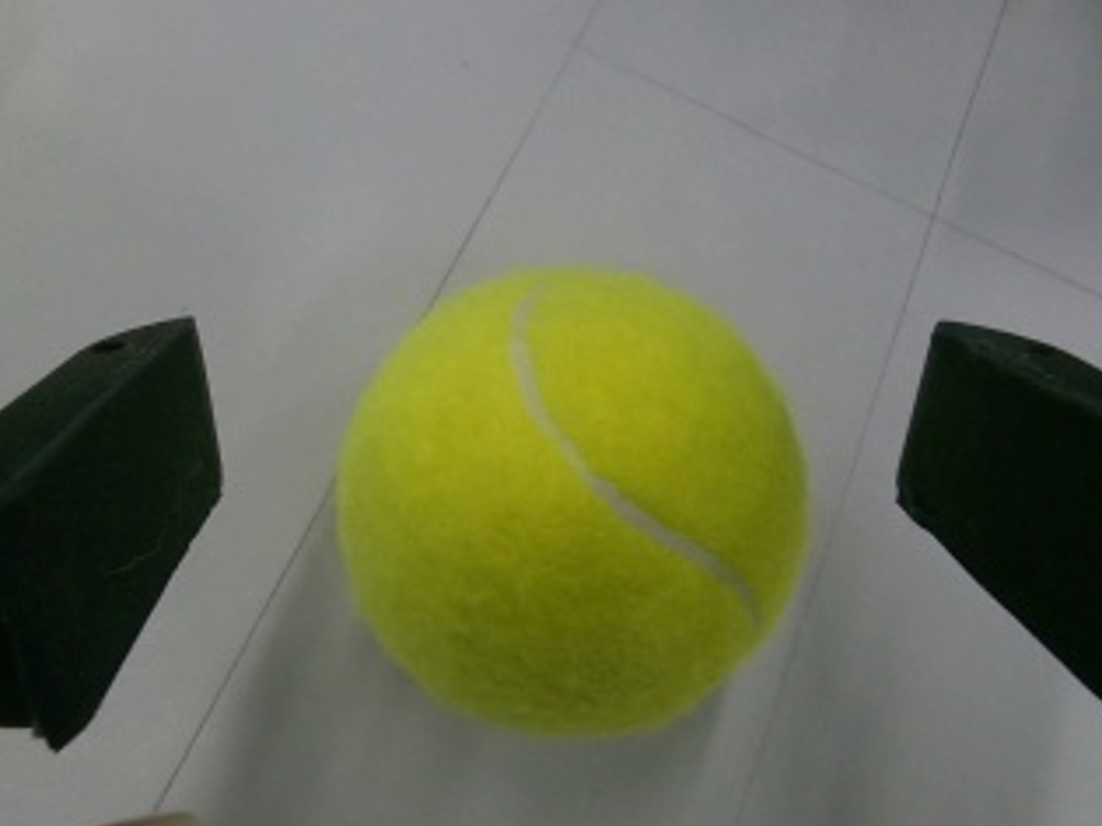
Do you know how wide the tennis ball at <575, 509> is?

about 60mm

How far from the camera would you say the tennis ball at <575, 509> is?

about 82mm

